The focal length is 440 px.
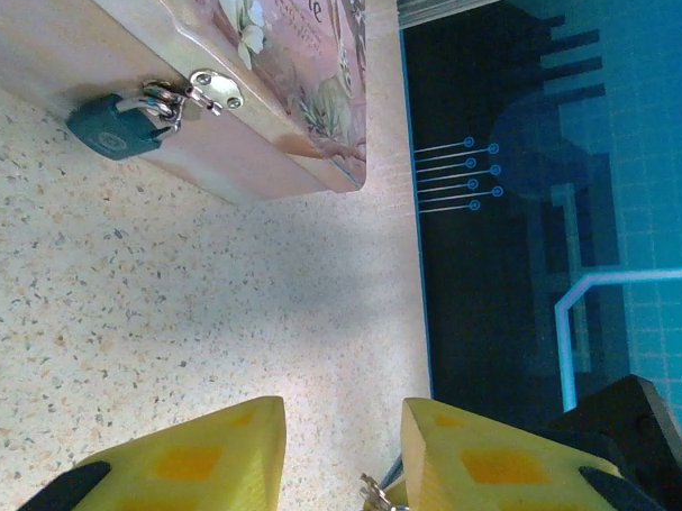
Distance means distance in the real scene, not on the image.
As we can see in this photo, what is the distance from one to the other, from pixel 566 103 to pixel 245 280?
654mm

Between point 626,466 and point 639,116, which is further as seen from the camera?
point 639,116

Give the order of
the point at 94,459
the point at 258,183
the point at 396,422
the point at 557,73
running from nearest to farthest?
1. the point at 94,459
2. the point at 258,183
3. the point at 396,422
4. the point at 557,73

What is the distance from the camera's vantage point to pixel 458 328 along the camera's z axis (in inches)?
29.77

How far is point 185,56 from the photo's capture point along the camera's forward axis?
0.436 feet

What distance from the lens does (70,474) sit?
6.2 cm

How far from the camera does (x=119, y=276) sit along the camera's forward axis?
0.636ft

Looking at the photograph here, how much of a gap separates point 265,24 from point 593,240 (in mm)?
671

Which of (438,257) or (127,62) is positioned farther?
(438,257)

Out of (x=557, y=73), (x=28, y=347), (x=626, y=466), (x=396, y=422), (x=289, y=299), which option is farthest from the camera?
(x=557, y=73)

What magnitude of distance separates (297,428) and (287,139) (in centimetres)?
22.4

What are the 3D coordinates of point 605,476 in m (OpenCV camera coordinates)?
(0.038, 0.032, 0.062)

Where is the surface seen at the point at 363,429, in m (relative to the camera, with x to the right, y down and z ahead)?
(0.023, 0.176, 0.440)

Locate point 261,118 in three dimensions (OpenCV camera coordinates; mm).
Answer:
(-31, -53, 169)

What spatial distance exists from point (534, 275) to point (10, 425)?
71.1 cm

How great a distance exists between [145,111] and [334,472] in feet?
1.069

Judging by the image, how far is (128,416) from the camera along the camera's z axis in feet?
0.628

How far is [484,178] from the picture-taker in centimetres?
75.1

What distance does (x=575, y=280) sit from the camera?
0.689 m

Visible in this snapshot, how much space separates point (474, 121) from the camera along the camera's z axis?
76.2 cm

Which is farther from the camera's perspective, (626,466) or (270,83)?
(270,83)

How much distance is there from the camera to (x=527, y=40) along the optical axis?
2.394 ft

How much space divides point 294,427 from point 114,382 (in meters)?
0.165
